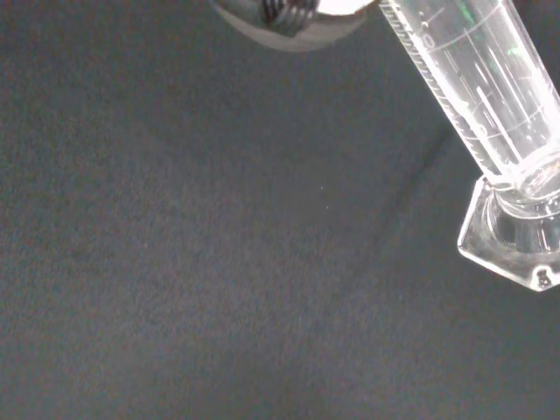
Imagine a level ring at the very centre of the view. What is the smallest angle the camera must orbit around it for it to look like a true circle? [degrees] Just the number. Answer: 23
